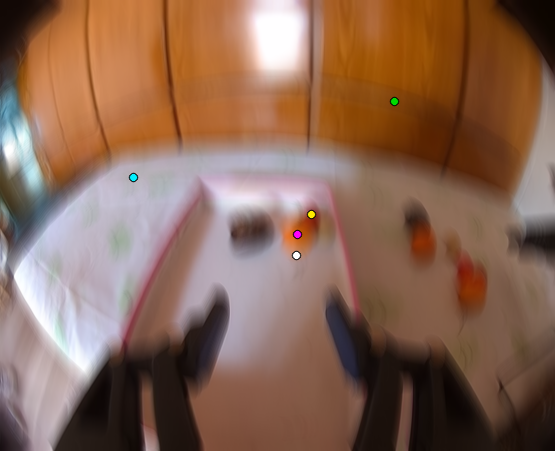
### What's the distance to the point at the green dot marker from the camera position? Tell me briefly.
About 14.3 inches from the camera.

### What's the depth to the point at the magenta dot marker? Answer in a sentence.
I'd say 8.7 inches.

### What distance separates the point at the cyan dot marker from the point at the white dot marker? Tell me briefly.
approx 17.1 inches

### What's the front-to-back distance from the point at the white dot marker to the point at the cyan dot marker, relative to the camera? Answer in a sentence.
It's 6.8 inches farther away.

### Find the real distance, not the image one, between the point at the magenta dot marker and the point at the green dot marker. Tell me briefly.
Straight line: 17.2 inches.

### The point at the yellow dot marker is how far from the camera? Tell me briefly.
Around 10.0 inches.

